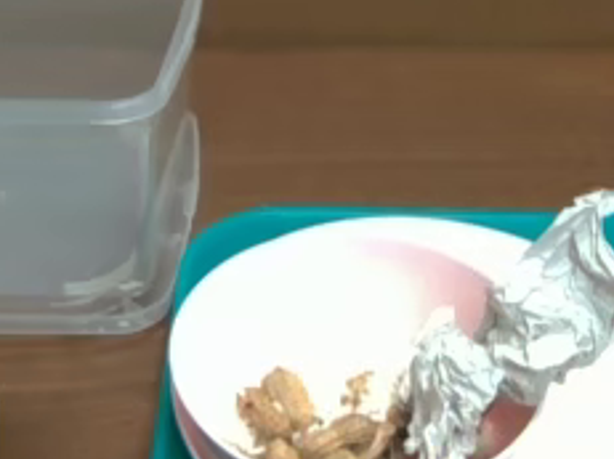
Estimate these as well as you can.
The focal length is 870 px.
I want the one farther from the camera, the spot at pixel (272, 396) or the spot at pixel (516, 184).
The spot at pixel (516, 184).

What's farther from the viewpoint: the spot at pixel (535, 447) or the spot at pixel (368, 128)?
The spot at pixel (368, 128).

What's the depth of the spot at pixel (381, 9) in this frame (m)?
0.610 meters.

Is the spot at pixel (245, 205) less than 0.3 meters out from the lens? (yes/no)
No.

